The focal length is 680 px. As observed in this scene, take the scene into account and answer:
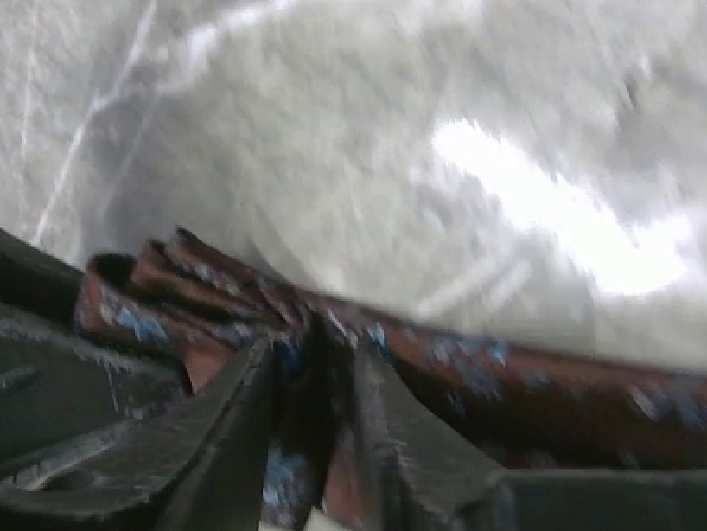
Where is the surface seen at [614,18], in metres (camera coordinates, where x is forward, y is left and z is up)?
(0.109, -0.041, 0.039)

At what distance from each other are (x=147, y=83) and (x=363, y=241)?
0.327 ft

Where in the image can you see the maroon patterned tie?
(600, 398)

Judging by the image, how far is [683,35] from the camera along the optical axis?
0.102m

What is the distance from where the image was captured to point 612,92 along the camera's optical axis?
0.110 meters

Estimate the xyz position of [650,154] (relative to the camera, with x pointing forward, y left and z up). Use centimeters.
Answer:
(10.7, -4.6, 1.7)

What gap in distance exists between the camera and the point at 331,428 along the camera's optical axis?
0.155m

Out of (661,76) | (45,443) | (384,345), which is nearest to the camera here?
(661,76)

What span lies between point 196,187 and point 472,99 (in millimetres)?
95

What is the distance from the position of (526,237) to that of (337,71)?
58 millimetres

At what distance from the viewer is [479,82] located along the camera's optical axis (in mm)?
127

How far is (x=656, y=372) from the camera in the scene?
109 millimetres

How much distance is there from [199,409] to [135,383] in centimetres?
6.3

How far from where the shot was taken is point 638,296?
0.111 meters

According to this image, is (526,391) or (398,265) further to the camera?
(398,265)

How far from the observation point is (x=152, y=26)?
0.202 meters

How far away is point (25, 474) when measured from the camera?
0.527 ft

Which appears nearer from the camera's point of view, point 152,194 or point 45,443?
point 45,443
